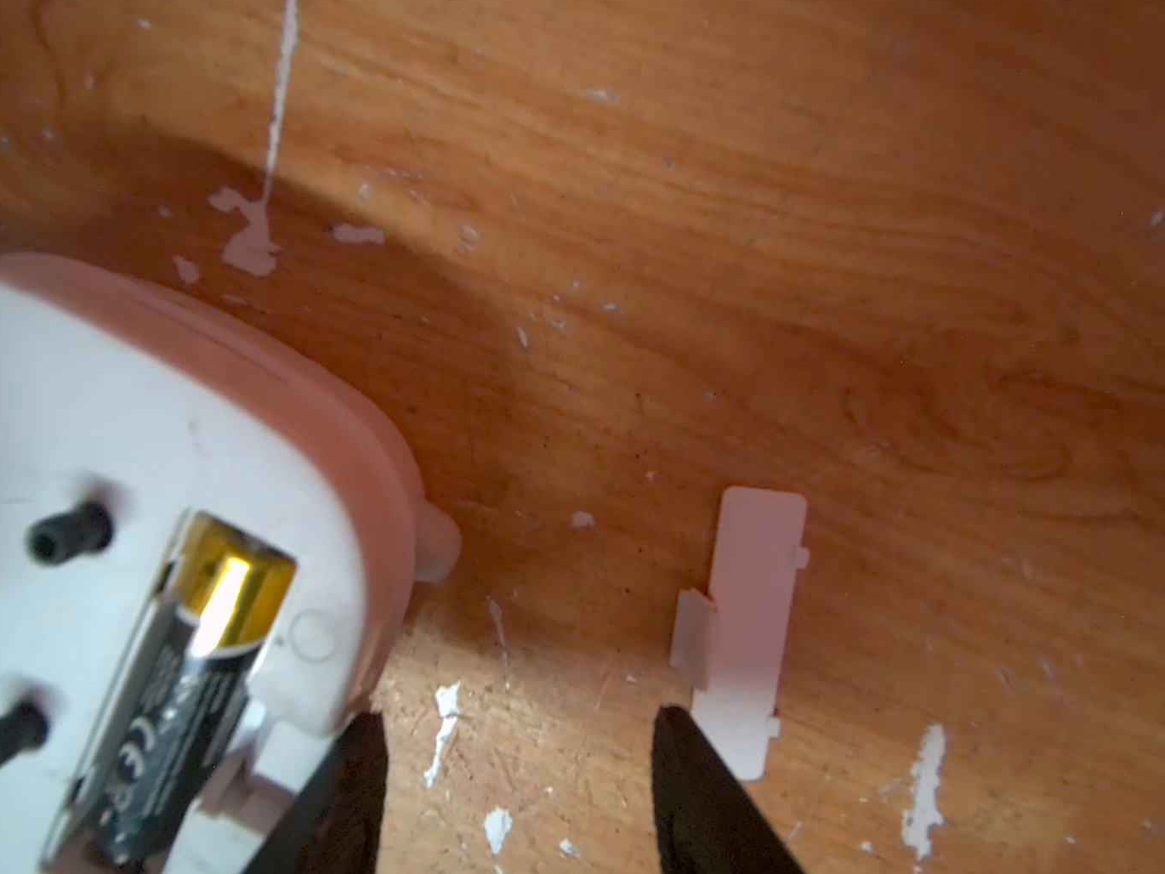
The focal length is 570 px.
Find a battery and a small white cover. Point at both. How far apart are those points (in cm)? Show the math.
Battery: pixel (191, 678), depth ~ 8.2 cm
Small white cover: pixel (748, 626), depth ~ 11.9 cm
Offset in the image plane ~ 9.5 cm
Depth offset = 11.9 - 8.2 = 3.7 cm
Distance = sqrt(offset in the image plane**2 + depth offset**2) = sqrt(9.5**2 + 3.7**2) = 10.2 cm
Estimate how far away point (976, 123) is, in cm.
10.9
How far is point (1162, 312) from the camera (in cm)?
11.3
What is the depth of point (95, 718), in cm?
8.2
